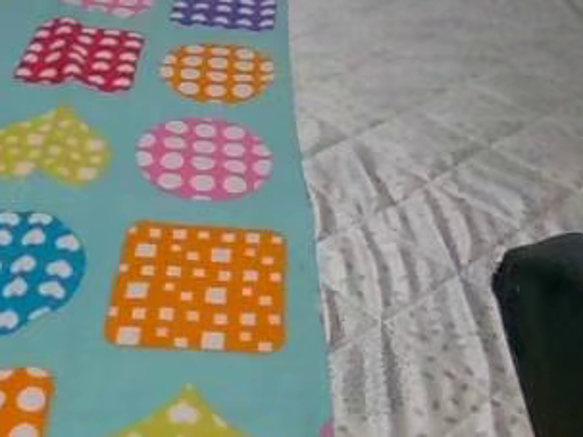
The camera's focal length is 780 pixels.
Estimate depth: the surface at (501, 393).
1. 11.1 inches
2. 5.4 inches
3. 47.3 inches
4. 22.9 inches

4.

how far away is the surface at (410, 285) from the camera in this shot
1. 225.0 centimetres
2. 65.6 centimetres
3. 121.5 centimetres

2.

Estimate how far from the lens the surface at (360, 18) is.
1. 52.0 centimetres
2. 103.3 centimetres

2.

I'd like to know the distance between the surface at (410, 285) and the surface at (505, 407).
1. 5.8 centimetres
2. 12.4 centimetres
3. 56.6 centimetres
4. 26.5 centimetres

2.

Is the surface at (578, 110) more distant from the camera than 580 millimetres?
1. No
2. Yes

2.

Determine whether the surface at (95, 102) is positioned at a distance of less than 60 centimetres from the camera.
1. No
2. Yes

1.

